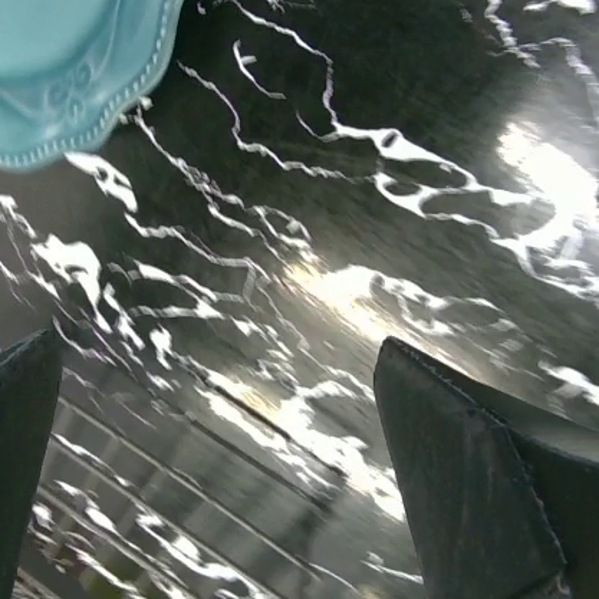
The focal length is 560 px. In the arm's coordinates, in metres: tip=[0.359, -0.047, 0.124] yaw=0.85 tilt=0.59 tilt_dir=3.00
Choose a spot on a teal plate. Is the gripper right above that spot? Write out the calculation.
Teal plate: pixel (5, 42)
Spot straight below the gripper: (303, 233)
Offset right in the picture ≈ -0.132 m
Offset up in the picture ≈ 0.079 m
Picture right, in the arm's axes = (cos(yaw), sin(yaw)) = (cos(0.85), sin(0.85)) = (0.660, 0.751)
Picture up, in the arm's axes = (-sin(yaw), cos(yaw)) = (-0.751, 0.660)
Move = offset right * picture right + offset up * picture up = -0.132 * (0.660, 0.751) + 0.079 * (-0.751, 0.660) = (-0.146, -0.047) m
New position = tip + move = (0.359, -0.047) + (-0.146, -0.047) = (0.213, -0.094) m
Distance to move = sqrt((-0.146)^2 + (-0.047)^2) = 0.153 m
Lined up (within 0.02 m)? 0.153 >= 0.02, so no
